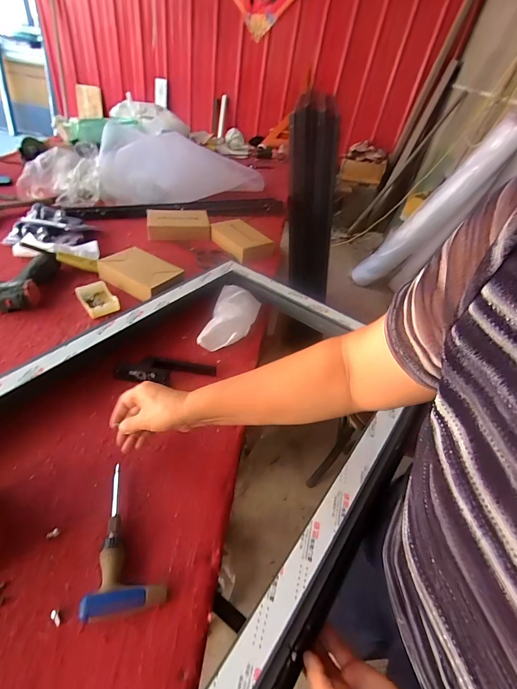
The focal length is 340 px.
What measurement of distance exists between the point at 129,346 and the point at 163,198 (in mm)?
923

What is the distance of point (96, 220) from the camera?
3.555 ft

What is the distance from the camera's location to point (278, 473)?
1.350 meters

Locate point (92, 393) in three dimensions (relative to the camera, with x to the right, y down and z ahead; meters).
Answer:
(-0.287, 0.087, 0.558)

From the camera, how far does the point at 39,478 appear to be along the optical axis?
44.6 centimetres

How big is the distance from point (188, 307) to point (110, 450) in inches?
13.36

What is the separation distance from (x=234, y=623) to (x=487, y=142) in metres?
2.864

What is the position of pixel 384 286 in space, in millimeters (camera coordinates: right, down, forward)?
(977, -439, 2778)

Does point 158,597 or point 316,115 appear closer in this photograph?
point 158,597

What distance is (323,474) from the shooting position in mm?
1403

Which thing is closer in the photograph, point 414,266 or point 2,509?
point 2,509

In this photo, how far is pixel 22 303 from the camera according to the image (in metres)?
0.706

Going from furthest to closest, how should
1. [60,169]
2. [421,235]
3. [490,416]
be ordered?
[421,235]
[60,169]
[490,416]

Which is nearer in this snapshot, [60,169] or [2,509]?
[2,509]

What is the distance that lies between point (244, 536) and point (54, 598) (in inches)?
37.43

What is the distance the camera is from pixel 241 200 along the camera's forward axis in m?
1.353

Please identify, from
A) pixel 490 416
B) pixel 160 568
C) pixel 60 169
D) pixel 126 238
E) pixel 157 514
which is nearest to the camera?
pixel 490 416

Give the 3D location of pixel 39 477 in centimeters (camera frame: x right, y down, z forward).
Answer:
(-31.2, 19.0, 44.8)

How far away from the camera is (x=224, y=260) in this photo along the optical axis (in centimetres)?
101.4

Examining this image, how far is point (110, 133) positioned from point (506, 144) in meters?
2.198

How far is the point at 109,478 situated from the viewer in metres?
0.461

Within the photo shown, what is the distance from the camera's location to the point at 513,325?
0.191 m

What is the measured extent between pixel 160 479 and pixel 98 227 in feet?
2.853
